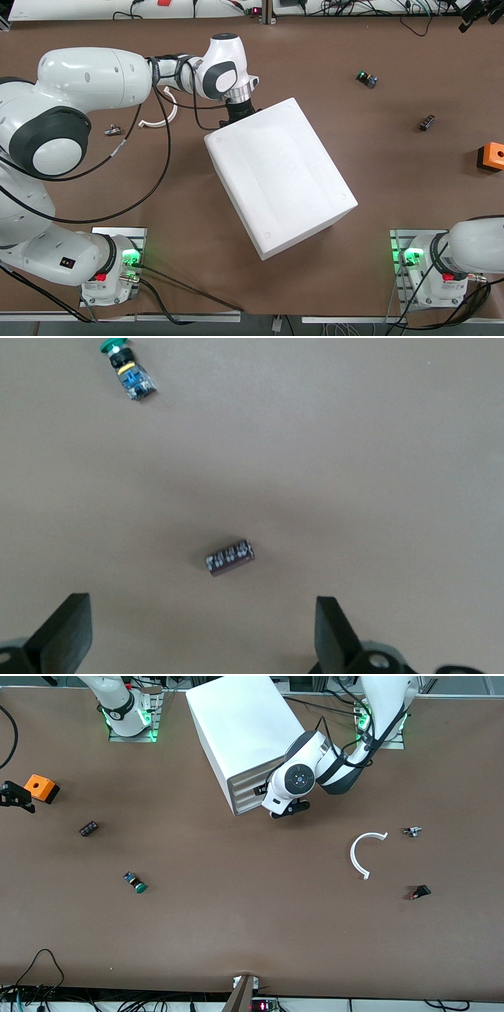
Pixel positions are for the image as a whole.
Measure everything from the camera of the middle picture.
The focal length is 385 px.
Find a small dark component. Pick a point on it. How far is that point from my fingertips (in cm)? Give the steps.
Where the fingertips would meet: at (206, 606), depth ~ 16.4 cm
Small dark component: at (230, 557), depth ~ 50.9 cm
Ahead = object depth - fingertip depth = 50.9 - 16.4 = 34.5 cm
Right of the fingertips ~ 0.8 cm
Down from the fingertips ~ 6.1 cm
Distance = sqrt(ahead**2 + right**2 + down**2) = sqrt(34.5**2 + 0.8**2 + 6.1**2) = 35.0 cm
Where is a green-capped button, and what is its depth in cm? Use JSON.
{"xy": [126, 366], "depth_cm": 47.0}
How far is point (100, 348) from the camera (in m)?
0.50
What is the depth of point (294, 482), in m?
0.52
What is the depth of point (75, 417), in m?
0.51
